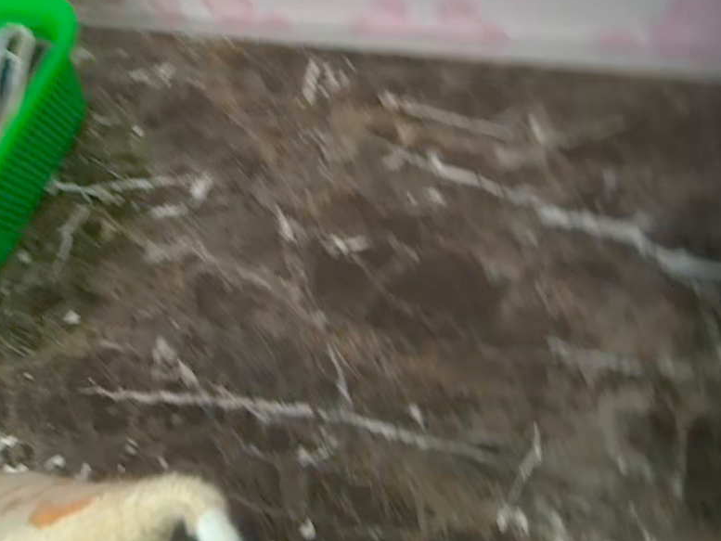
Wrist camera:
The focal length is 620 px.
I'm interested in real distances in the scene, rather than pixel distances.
The spot at pixel 694,195 lies at a distance from the spot at pixel 319,405 of about 10.2 in.
The distance between the camera and the spot at pixel 509,501 comes out to 14.9 in.
The distance from the camera to the spot at pixel 694,195 is 17.4 in.
The spot at pixel 210,161 appears at a camera distance of 19.9 in.
From the lens, the spot at pixel 276,236 is about 18.4 in away.
The spot at pixel 501,328 lies at roughly 16.5 in from the camera.
In the real scene, the spot at pixel 509,501 and the spot at pixel 501,328 are separated by 3.6 in, point to point.
